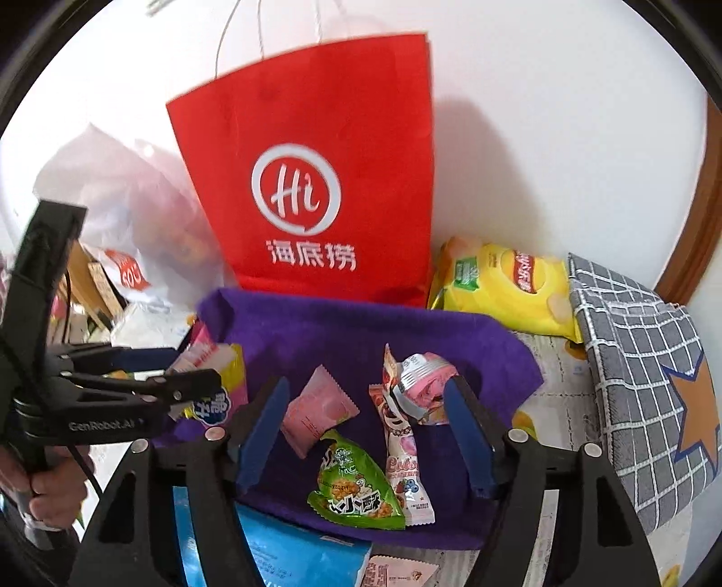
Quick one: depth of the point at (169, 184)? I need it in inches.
10.1 in.
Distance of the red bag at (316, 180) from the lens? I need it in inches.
7.8 in.
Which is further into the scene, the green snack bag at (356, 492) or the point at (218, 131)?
The point at (218, 131).
